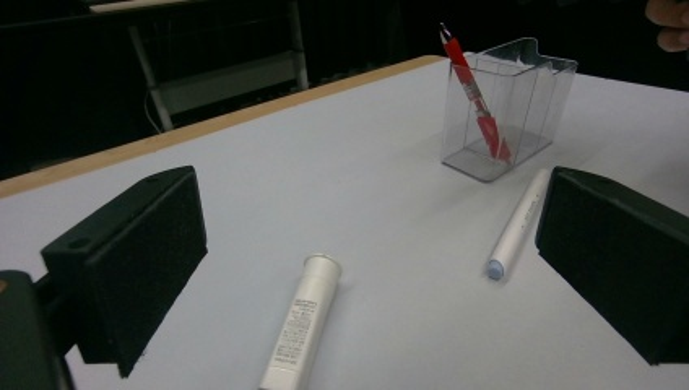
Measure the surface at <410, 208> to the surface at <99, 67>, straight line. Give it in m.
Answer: 1.678
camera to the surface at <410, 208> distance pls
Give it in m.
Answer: 0.313
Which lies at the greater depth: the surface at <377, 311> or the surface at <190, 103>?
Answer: surface at <190, 103>
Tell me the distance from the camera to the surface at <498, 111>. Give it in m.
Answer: 0.293
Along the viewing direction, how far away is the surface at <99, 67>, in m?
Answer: 1.469
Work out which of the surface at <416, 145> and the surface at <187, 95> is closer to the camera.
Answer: surface at <416, 145>
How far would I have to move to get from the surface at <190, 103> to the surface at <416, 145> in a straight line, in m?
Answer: 1.624
